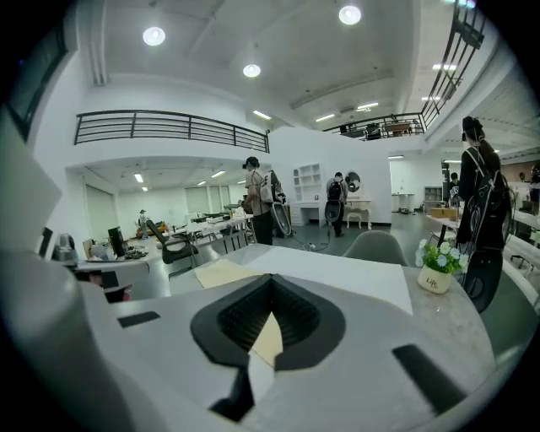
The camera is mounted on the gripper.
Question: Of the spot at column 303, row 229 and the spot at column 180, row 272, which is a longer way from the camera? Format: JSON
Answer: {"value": "spot at column 303, row 229"}

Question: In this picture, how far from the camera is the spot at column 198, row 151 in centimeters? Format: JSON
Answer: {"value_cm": 308}

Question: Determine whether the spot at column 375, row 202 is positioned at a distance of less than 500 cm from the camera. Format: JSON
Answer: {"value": true}

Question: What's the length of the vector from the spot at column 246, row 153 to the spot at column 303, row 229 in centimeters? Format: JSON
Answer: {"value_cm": 320}

